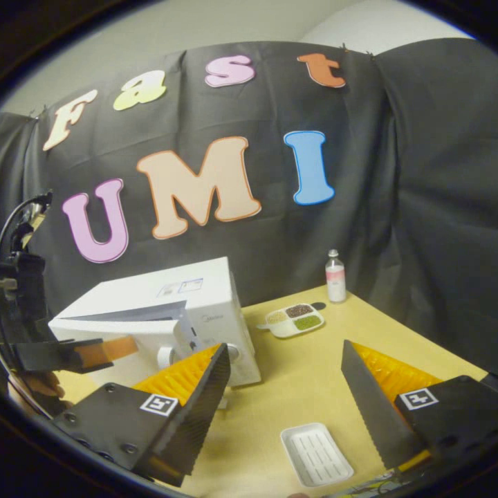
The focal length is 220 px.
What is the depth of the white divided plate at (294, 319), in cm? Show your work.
True size ≈ 17.5 cm
Edges: (265, 329), (320, 312)
Size in the image = √((320 - 265)² + (329 - 312)²) = 58 px
Depth = focal length · true size / size in the image = 220 · 17.5 / 58 = 66.4 cm
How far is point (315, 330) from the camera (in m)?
0.586
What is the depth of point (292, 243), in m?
0.775
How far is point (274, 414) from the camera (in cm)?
31.7
